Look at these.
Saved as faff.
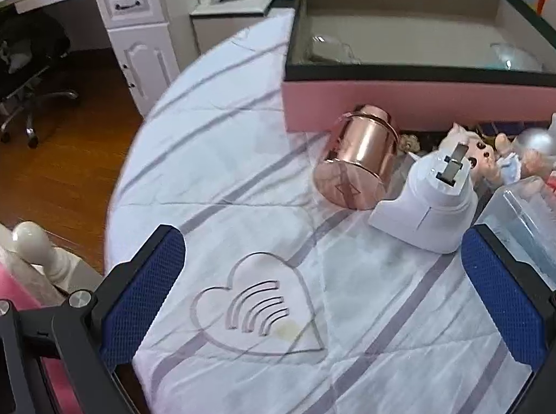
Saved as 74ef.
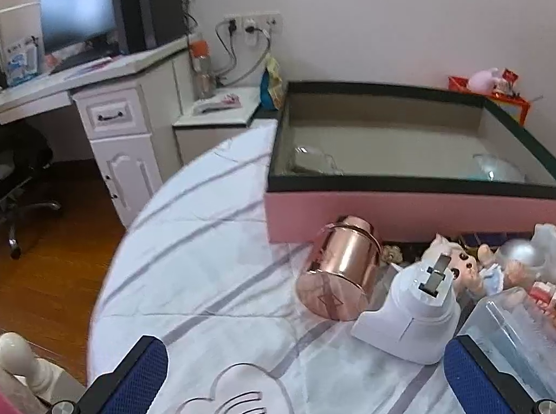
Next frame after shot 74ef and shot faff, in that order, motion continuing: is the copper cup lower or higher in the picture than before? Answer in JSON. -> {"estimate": "higher"}
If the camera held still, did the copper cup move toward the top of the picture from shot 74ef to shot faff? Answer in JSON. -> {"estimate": "yes"}
